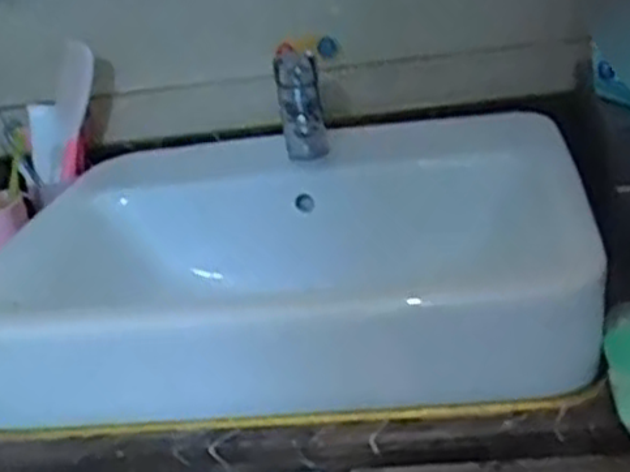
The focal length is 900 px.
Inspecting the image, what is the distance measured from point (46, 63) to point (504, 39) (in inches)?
22.46

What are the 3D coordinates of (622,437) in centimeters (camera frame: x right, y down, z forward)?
(21.3, 14.0, 61.6)

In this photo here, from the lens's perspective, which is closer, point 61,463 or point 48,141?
point 61,463

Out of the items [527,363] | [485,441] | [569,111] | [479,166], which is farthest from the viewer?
[569,111]

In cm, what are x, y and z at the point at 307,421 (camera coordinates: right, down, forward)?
(-0.6, 14.2, 68.7)

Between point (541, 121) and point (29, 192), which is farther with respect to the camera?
point (29, 192)

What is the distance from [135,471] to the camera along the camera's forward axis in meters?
0.70

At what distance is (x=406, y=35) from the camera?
134.0 centimetres

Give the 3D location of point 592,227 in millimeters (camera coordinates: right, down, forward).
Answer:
(221, -7, 708)

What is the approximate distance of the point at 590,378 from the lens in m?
0.69

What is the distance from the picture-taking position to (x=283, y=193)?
0.96 meters

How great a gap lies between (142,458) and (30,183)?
523 millimetres

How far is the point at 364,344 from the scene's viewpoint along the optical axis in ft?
2.49

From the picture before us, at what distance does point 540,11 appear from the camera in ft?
3.43

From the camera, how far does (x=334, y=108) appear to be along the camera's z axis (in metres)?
1.15

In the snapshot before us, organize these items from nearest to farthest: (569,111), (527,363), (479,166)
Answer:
(527,363), (479,166), (569,111)

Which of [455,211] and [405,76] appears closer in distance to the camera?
[455,211]

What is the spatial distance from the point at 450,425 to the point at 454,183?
23.5 centimetres

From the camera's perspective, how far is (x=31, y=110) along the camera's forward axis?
3.680 feet

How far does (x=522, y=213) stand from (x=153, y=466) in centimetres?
36.2

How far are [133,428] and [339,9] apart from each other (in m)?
0.62

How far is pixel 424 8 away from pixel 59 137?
20.77 inches

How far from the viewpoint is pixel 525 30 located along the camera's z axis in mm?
1094
